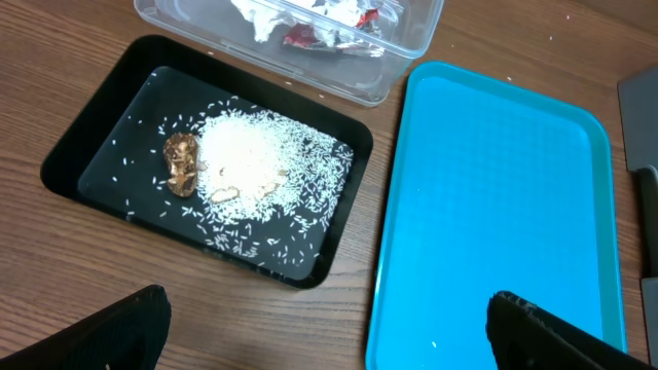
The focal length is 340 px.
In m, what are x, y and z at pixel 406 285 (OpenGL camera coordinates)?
(0.082, -0.107, -0.361)

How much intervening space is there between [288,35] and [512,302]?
1.244 feet

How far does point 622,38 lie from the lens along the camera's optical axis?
55.8cm

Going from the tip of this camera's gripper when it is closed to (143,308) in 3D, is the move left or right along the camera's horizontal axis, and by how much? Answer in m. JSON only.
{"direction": "left", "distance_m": 0.045}

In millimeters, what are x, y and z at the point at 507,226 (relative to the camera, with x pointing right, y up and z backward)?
(217, -50, -407)

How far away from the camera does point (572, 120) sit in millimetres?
472

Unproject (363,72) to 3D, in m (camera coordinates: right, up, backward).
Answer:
(0.041, 0.143, -0.419)

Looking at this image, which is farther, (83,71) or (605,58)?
(605,58)

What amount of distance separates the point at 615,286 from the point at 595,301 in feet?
0.095

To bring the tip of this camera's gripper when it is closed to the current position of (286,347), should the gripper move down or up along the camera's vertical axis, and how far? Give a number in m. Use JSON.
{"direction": "down", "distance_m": 0.123}

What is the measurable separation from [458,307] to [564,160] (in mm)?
263

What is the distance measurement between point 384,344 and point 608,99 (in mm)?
506

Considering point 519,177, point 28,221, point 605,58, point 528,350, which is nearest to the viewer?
point 528,350

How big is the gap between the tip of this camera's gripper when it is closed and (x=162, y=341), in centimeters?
4.7

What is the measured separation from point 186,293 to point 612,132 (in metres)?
0.611

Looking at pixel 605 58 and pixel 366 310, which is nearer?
pixel 366 310

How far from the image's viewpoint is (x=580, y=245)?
0.422 meters

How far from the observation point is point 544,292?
0.393 m

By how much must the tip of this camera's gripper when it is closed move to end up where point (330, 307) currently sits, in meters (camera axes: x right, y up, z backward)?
(0.001, -0.091, -0.246)

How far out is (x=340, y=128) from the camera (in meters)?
0.377

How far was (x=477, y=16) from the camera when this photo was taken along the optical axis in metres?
0.503

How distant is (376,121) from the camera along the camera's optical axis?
41.4 centimetres

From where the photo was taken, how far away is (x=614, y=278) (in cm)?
40.3

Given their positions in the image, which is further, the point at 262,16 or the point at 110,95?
the point at 262,16

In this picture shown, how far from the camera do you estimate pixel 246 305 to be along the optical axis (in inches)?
12.83

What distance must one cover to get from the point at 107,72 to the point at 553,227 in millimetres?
559

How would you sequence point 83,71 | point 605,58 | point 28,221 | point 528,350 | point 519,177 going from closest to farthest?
point 528,350 → point 28,221 → point 83,71 → point 519,177 → point 605,58
